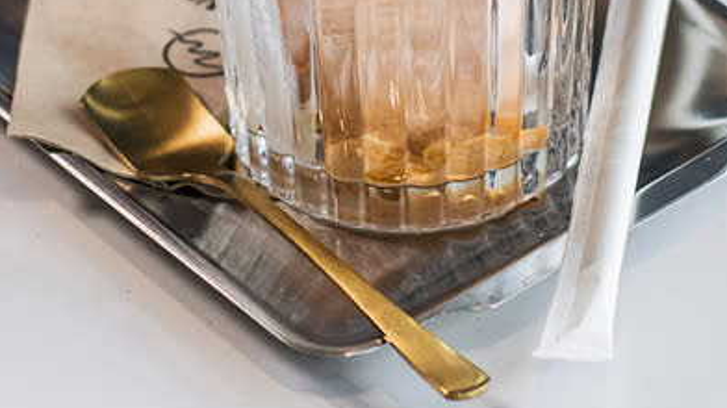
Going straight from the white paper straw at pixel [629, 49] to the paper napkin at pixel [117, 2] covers 11.9 centimetres.
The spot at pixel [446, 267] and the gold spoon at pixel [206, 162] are 5.8 centimetres apart.
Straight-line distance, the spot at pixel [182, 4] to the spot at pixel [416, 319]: 11.6 centimetres.
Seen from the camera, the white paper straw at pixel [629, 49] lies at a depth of 64.3 centimetres.
